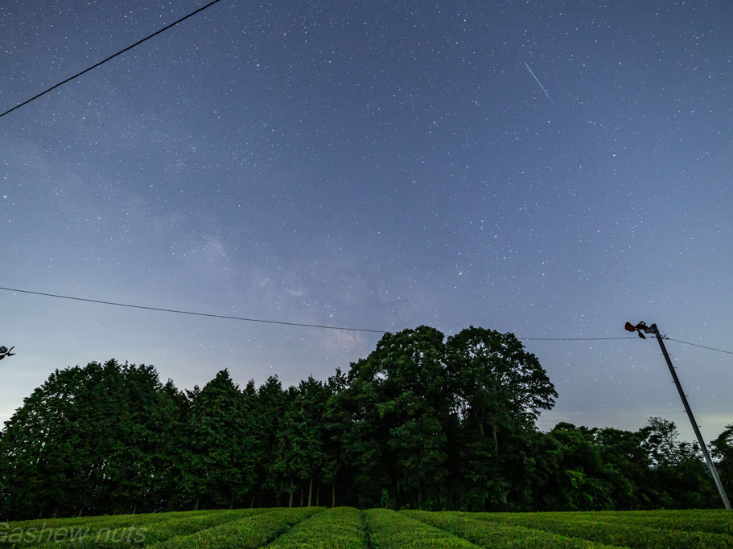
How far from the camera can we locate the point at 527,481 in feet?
90.5

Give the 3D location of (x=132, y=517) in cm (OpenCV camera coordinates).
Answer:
(-1320, 1396, 1798)

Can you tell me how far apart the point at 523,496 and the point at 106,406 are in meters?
40.4

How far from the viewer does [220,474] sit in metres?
31.0

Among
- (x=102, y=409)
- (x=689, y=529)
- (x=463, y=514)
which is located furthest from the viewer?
(x=102, y=409)

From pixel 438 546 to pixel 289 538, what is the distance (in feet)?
16.9

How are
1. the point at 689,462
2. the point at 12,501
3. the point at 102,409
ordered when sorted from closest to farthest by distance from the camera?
1. the point at 12,501
2. the point at 102,409
3. the point at 689,462

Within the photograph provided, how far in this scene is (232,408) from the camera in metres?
34.5

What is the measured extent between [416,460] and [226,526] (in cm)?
1696

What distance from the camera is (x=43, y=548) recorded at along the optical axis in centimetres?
880

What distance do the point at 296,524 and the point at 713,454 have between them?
5368 cm

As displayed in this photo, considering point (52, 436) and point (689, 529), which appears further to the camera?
point (52, 436)

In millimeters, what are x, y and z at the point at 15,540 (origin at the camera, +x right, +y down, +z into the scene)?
(-11168, 8614, 10174)

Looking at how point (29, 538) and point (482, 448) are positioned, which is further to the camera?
point (482, 448)

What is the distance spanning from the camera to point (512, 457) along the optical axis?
2824 centimetres

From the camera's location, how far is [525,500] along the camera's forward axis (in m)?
27.3

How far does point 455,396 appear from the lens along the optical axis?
3048 centimetres

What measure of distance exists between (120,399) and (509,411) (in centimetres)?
3933

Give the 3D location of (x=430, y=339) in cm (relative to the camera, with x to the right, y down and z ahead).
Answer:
(661, 696, 3204)

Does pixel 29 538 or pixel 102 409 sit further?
pixel 102 409

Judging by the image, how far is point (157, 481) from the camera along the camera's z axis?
98.0 feet

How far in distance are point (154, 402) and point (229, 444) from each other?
9.71m

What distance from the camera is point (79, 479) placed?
2795 centimetres
